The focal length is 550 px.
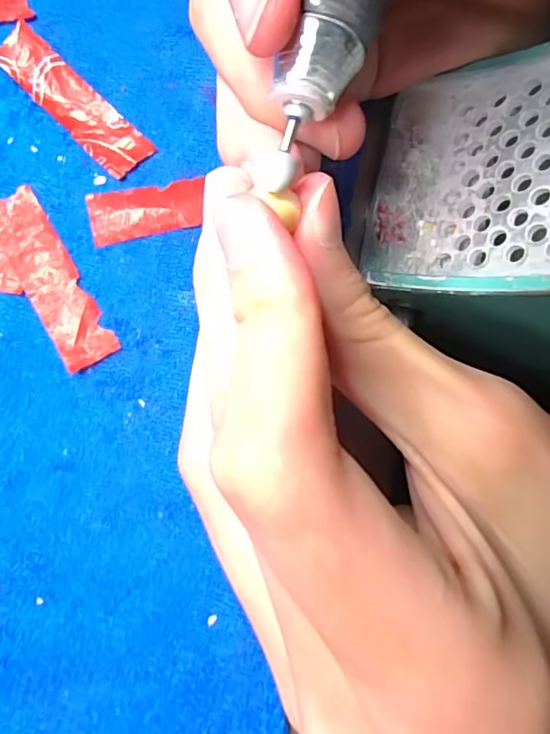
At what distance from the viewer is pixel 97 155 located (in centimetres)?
16.1

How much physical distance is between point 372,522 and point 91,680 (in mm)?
103

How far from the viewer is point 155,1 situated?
0.169 m

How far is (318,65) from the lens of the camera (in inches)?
3.62

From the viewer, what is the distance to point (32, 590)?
0.147m

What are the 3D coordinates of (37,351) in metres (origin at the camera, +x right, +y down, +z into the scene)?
(-0.067, -0.005, 0.154)

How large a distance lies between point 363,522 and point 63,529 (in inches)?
3.92

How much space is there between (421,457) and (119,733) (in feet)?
0.332

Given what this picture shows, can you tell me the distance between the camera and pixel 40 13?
0.541ft

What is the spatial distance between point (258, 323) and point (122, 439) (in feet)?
0.268

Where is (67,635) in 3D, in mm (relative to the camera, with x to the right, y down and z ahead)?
(-51, 64, 146)

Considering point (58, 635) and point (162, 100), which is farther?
point (162, 100)

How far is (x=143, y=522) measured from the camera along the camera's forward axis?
0.153 meters

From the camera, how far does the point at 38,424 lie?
0.152m

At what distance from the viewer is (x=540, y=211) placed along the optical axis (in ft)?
0.454

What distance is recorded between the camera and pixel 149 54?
6.60 inches

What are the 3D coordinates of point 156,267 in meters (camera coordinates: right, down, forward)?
(-0.035, -0.030, 0.160)

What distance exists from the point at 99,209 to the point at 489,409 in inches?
4.69

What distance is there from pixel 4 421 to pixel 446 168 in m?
0.147
